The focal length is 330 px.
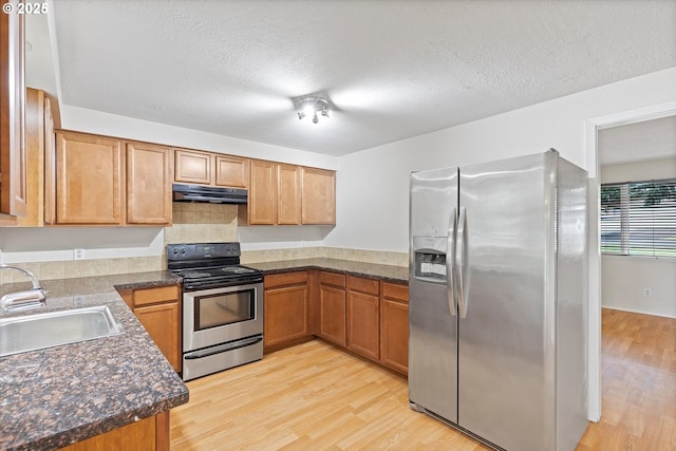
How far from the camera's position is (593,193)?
7.79 feet

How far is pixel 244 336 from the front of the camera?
10.5 ft

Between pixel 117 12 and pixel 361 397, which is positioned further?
pixel 361 397

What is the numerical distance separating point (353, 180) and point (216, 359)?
2549mm

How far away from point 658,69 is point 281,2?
2.29 meters

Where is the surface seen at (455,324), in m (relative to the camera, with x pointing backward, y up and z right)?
(-2.17, -0.65, 0.77)

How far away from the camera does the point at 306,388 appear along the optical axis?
2.78m

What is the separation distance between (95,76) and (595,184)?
3.45m

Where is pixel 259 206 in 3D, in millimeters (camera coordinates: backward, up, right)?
(-3684, 211, -873)

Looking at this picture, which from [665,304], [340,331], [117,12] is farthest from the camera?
[665,304]

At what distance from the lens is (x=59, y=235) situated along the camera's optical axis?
9.23 feet

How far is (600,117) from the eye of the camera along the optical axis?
7.48 ft

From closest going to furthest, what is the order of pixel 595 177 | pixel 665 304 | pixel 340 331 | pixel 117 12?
pixel 117 12, pixel 595 177, pixel 340 331, pixel 665 304

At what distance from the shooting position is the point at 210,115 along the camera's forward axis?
9.38 ft

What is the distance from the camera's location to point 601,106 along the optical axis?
7.47 ft

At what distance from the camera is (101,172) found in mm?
2756

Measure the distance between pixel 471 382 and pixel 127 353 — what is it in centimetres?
191

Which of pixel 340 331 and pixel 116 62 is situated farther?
pixel 340 331

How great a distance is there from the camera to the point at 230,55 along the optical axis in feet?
6.06

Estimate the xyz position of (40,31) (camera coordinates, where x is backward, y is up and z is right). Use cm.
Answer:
(-137, 80, -123)

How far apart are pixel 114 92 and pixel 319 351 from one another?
295 cm

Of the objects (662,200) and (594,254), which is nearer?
(594,254)

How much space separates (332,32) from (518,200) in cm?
135
